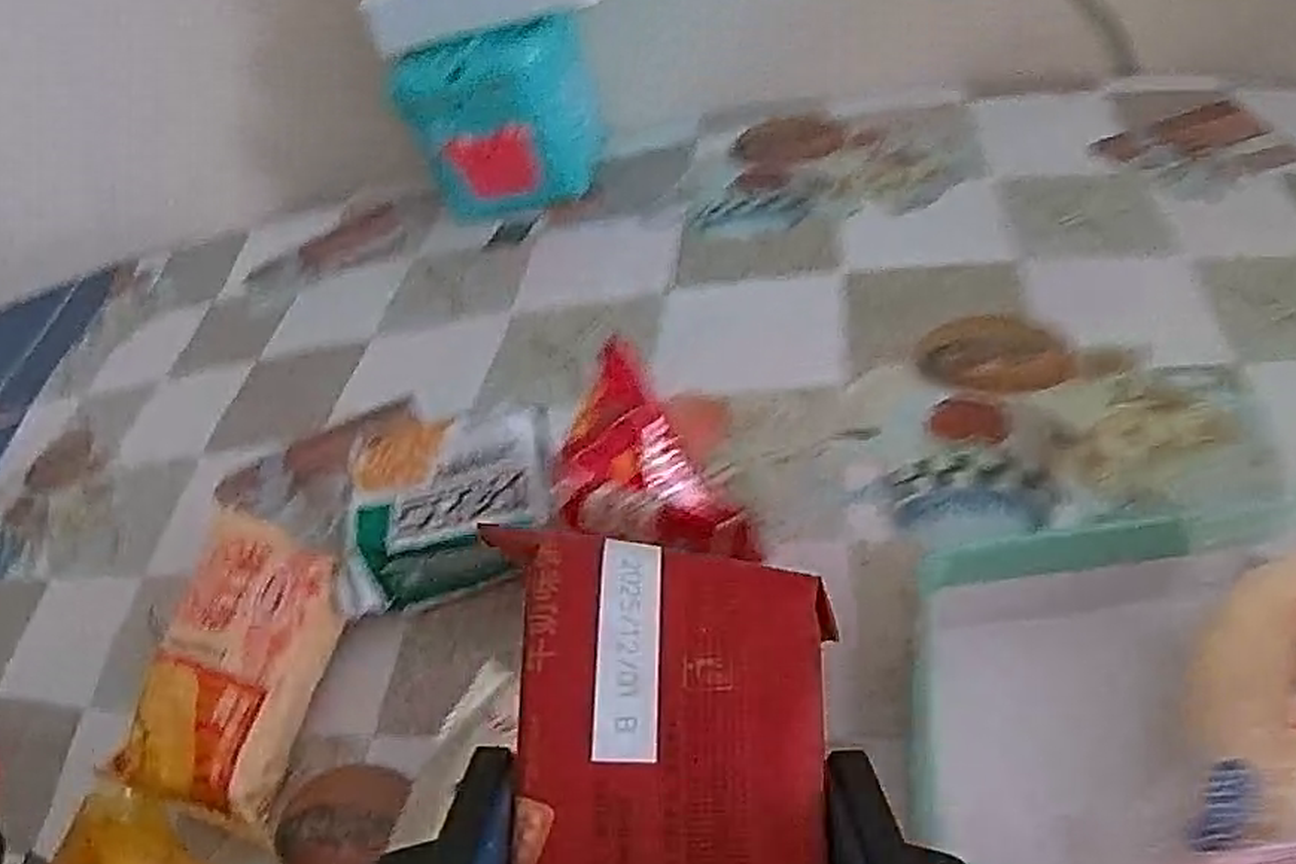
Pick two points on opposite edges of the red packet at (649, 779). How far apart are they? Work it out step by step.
Physical span ~ 3.8 cm
Endpoints: (520, 779), (823, 779)
Span in pixels = 823 - 520 = 303 px
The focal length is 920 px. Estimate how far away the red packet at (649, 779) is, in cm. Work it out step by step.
Depth = focal length * physical span / span in pixels = 920 * 3.8 / 303 = 11.5 cm
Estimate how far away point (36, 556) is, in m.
0.356
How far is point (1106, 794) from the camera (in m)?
0.187
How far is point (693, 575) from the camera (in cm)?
12.5
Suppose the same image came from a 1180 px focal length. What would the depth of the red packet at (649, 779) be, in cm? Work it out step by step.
Depth = focal length * physical span / span in pixels = 1180 * 3.8 / 303 = 14.8 cm
